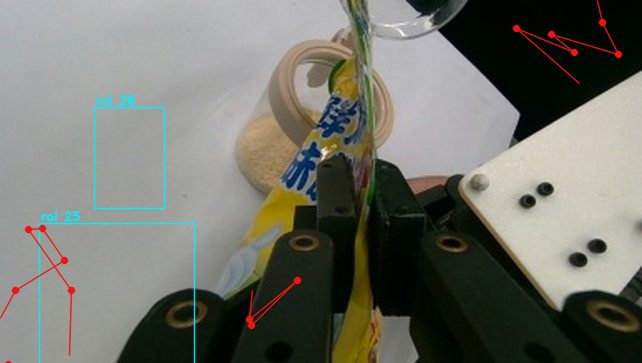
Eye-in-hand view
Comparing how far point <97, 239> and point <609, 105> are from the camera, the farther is point <97, 239>.
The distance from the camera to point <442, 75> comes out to 0.435 meters.
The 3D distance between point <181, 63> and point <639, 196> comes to 0.285 meters.
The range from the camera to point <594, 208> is 0.110 meters.
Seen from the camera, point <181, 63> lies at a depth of 0.281 meters.
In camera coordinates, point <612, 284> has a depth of 0.104 meters.
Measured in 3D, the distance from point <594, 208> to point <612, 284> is 0.023 meters.
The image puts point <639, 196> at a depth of 0.110 meters.
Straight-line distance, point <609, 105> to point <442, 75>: 0.335 meters.
